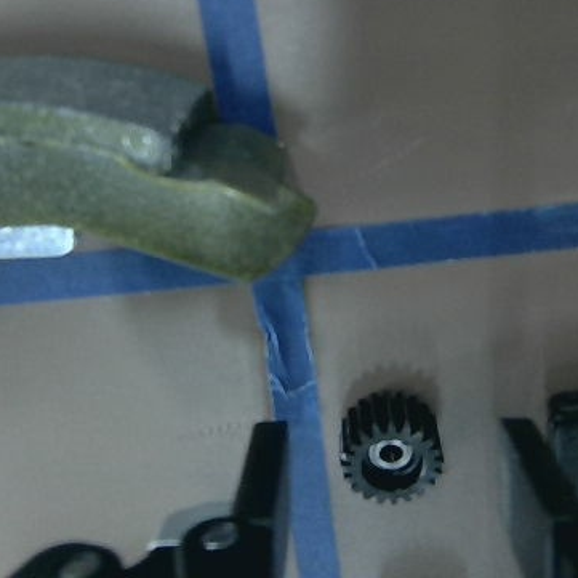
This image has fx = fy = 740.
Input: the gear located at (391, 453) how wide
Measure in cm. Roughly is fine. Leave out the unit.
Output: 2
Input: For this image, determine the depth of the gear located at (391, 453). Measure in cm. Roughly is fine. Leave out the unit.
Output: 16
